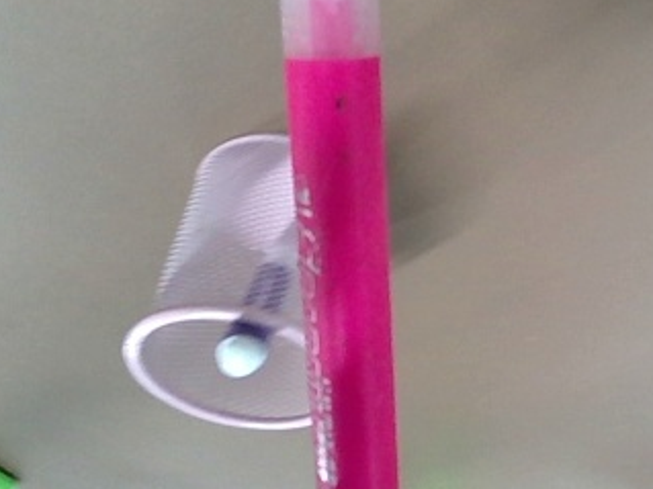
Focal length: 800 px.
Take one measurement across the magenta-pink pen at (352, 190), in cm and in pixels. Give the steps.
Physical span ≈ 1.4 cm
Edges: (296, 194), (386, 188)
Span in pixels = √((386 − 296)² + (194 − 188)²) = 90 px
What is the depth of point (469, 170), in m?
0.346
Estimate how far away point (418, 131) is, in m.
0.331
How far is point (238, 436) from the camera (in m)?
0.579
